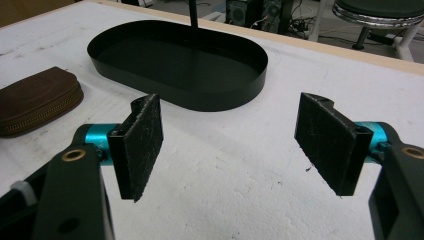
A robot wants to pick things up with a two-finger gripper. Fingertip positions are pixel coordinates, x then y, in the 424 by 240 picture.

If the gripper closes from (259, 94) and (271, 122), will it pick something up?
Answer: No

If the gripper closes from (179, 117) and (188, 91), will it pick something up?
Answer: Yes

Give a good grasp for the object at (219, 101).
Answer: [[130, 101], [161, 81]]

